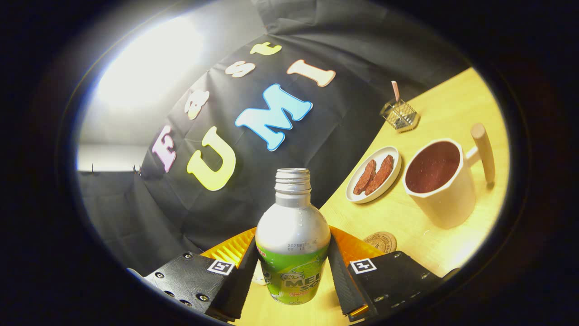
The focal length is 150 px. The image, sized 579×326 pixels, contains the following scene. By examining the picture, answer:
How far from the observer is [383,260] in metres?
0.061

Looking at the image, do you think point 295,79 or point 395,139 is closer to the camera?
point 395,139

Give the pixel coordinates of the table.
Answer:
[452,108]

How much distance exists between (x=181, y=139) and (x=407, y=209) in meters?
1.090

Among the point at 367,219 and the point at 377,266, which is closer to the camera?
the point at 377,266

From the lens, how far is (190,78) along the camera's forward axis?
777 mm

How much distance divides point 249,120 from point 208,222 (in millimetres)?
662

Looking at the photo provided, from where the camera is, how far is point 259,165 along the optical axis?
0.658 meters

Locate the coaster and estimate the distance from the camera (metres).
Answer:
[380, 242], 0.167 metres

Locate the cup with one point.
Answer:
(441, 181)

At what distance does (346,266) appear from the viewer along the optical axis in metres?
0.068

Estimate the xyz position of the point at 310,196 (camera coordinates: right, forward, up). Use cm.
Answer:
(7.6, 63.5, -14.0)

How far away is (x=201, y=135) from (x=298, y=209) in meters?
0.842

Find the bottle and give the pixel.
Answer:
(292, 240)

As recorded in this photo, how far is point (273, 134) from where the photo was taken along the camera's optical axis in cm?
66.0

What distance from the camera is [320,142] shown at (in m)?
0.641

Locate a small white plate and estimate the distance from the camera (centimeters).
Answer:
[393, 156], 33.4 centimeters

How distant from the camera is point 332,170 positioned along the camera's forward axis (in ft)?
2.073

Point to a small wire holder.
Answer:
[400, 115]

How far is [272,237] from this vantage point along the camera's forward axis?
0.095 metres

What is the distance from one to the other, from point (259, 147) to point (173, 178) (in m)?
0.635

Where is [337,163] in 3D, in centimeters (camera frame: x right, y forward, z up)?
(19.3, 63.1, 2.8)

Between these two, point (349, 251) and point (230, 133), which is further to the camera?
point (230, 133)
